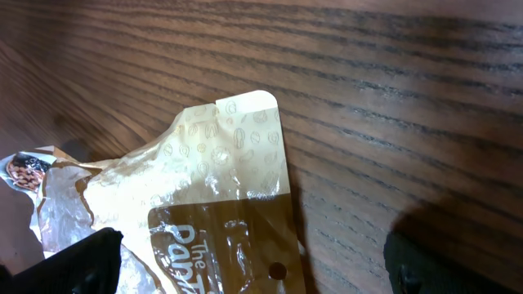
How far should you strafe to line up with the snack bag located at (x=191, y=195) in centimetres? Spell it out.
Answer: Left by three centimetres
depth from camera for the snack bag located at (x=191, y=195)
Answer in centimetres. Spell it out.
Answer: Eleven centimetres
